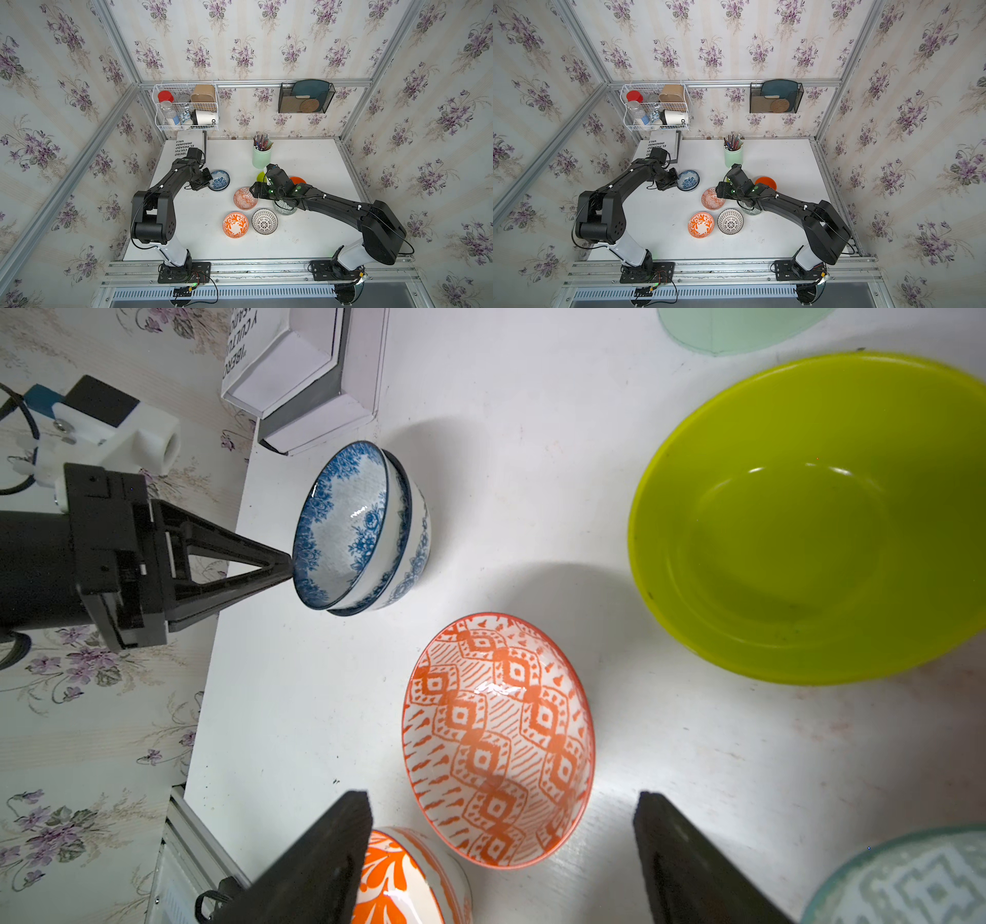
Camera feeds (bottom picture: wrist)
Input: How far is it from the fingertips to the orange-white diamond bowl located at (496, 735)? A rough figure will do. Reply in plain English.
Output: Straight-line range from the fingertips to the orange-white diamond bowl located at (496, 735): 13 centimetres.
